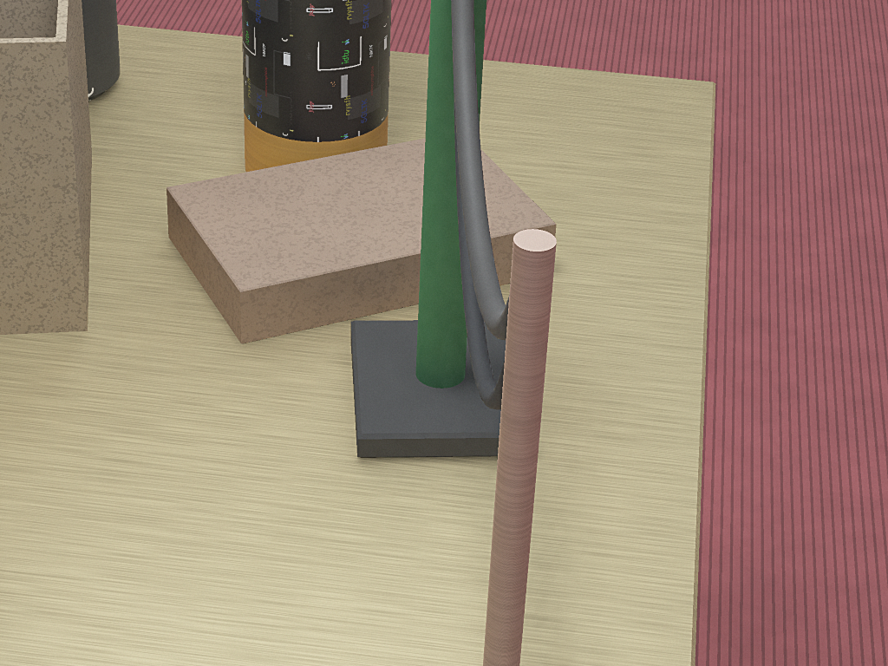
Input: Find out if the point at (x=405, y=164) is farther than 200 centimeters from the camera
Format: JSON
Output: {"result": false}
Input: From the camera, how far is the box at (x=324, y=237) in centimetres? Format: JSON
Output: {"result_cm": 105.4}
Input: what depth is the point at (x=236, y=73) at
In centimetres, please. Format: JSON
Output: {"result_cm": 129.3}
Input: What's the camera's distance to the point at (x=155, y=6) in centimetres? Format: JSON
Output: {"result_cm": 320.4}
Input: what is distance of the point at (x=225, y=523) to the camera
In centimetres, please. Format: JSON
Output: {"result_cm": 90.1}
